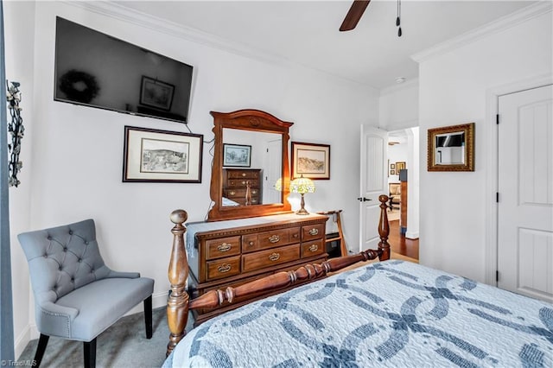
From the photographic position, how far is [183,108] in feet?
8.02

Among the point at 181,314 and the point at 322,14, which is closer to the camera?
the point at 181,314

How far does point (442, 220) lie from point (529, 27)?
197 cm

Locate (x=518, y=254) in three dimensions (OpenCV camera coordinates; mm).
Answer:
(2259, 656, 2324)

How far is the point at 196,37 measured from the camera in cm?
258

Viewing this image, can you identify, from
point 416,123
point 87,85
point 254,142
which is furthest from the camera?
point 416,123

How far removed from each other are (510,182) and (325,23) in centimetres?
233

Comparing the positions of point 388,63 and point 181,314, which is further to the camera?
point 388,63

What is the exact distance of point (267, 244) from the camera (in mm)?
2463

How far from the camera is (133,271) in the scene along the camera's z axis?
2326 millimetres

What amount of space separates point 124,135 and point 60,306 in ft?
4.59

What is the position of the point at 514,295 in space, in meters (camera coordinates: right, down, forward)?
(1.18, 0.55, 1.23)

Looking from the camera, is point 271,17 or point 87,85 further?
point 271,17

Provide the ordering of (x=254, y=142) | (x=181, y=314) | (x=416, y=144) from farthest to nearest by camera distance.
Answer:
1. (x=416, y=144)
2. (x=254, y=142)
3. (x=181, y=314)

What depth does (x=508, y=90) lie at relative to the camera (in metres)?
2.35

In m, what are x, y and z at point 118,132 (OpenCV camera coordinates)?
(-1.42, -0.46, 2.24)

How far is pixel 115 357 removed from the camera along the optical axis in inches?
68.3

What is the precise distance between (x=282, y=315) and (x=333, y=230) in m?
2.76

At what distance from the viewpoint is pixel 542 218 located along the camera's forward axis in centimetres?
219

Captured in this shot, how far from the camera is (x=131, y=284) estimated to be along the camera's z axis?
6.05 ft

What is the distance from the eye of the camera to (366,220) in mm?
3750

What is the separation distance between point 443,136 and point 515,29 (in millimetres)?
1077

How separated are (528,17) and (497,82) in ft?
1.79
